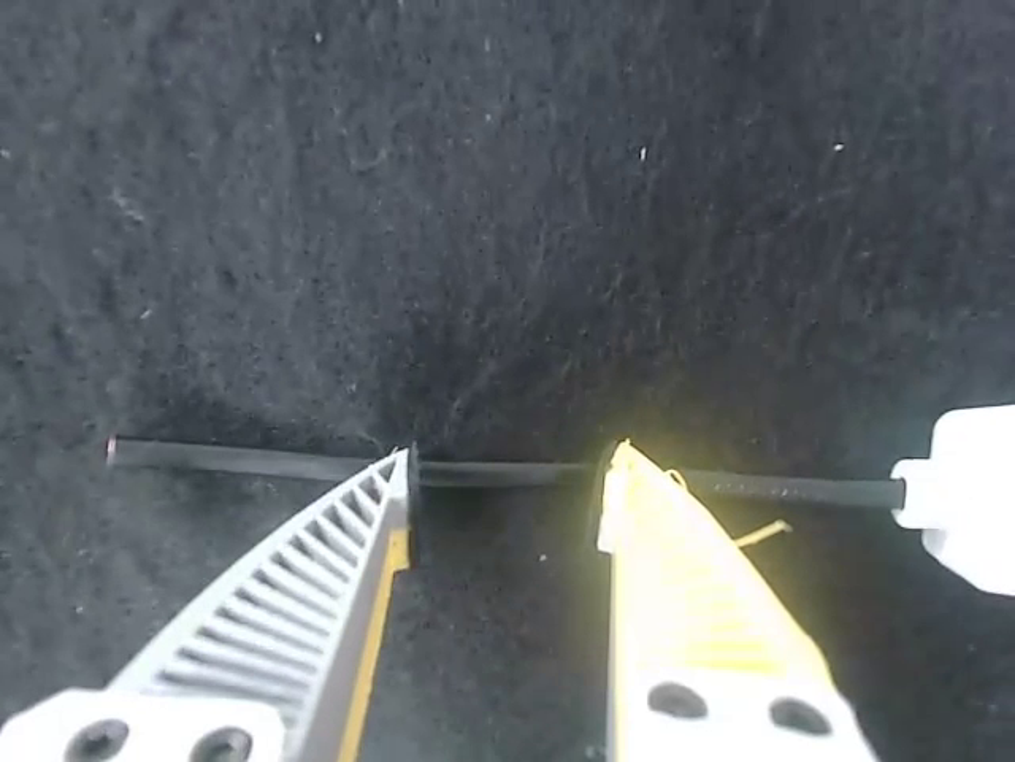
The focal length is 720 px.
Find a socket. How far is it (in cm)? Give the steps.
Location: (968, 491)
Opposite edges: (952, 410), (952, 572)
Apparent size = 572 - 410 = 162 px
Real size ≈ 2.7 cm
Depth = focal length × real size / apparent size = 720 × 2.7 / 162 = 12.0 cm
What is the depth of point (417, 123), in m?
0.115
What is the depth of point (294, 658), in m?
0.074
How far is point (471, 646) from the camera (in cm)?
12.7
